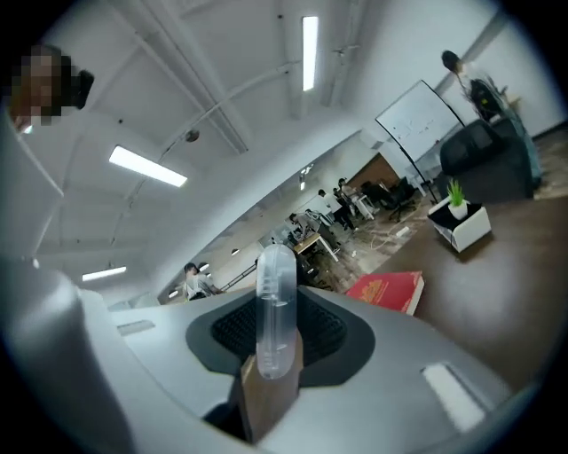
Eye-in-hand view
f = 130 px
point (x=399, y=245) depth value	1591 millimetres.
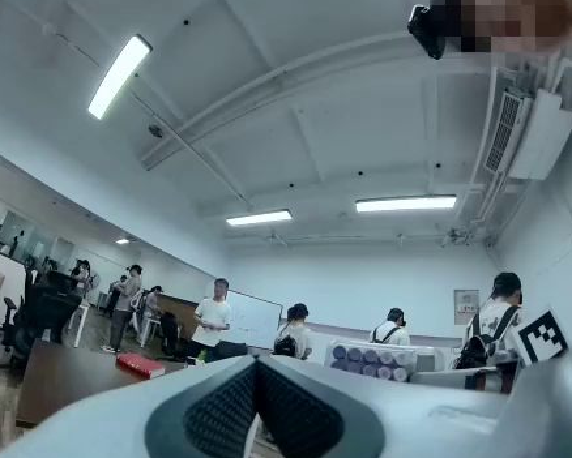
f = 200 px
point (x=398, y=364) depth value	212 millimetres.
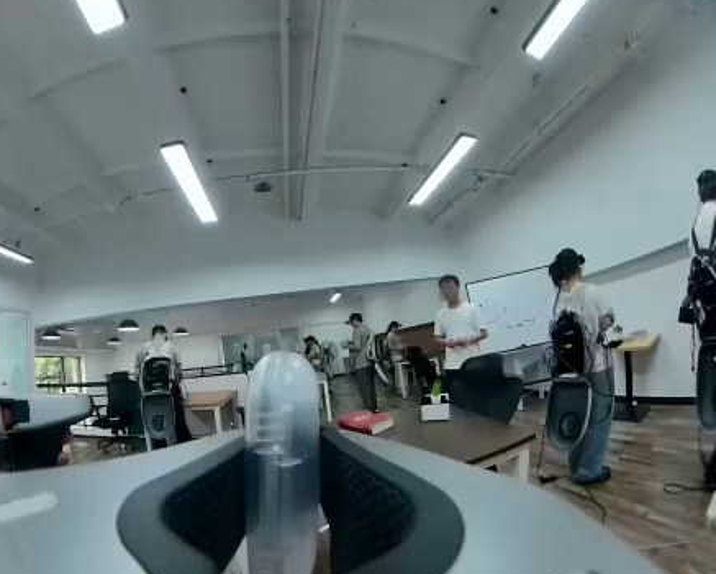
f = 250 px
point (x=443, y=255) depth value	4657 millimetres.
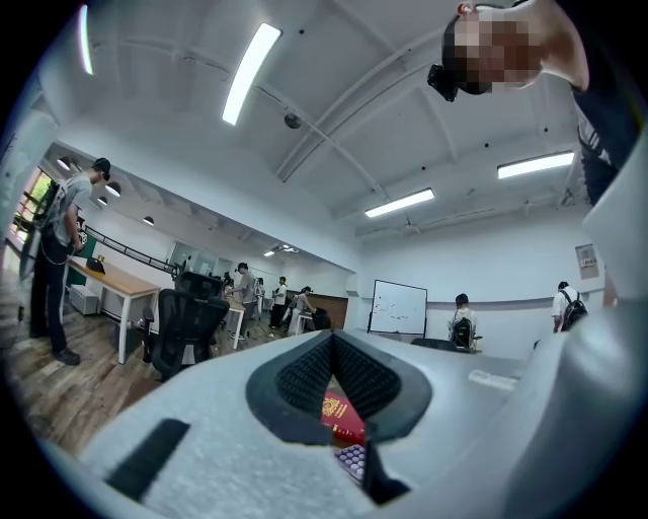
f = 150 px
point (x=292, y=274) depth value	5449 millimetres.
